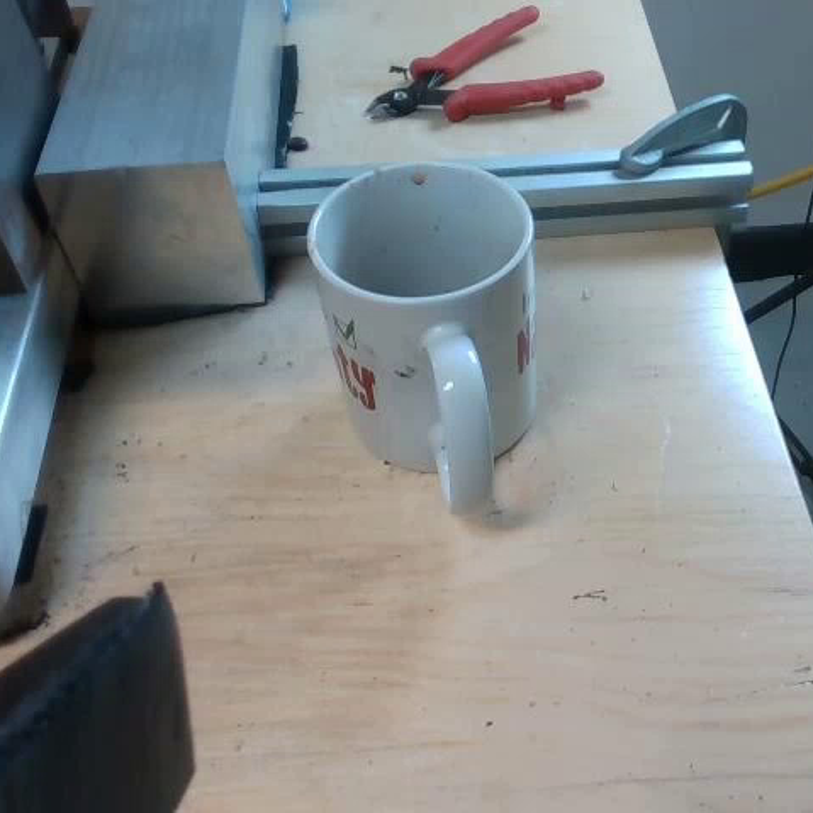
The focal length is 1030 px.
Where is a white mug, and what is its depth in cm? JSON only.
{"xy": [426, 313], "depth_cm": 36.2}
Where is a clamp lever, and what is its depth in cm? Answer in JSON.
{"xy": [681, 131], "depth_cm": 52.5}
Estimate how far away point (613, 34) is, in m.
0.667
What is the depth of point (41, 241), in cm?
44.0
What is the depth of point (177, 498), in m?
0.422
